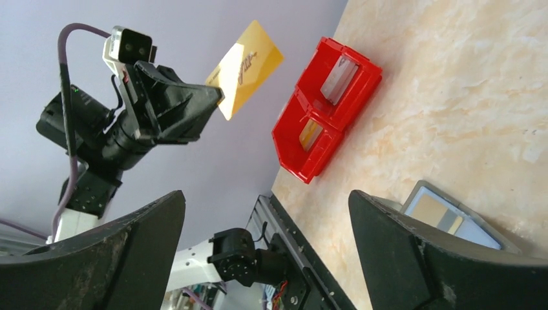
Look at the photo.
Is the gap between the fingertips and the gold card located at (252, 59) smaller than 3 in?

No.

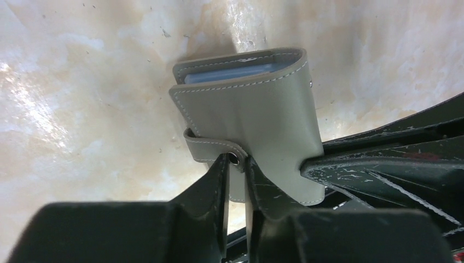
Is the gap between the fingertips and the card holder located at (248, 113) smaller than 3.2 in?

Yes.

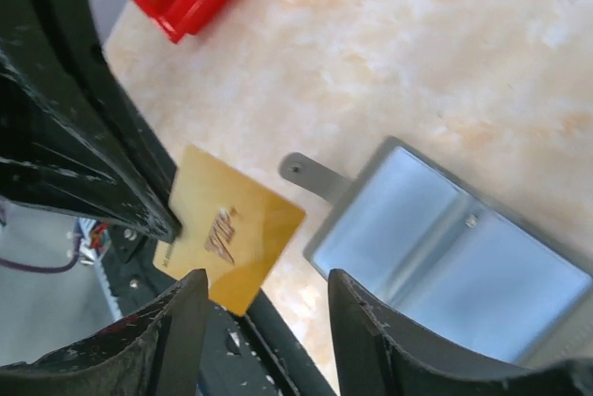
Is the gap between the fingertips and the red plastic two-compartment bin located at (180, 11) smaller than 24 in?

Yes.

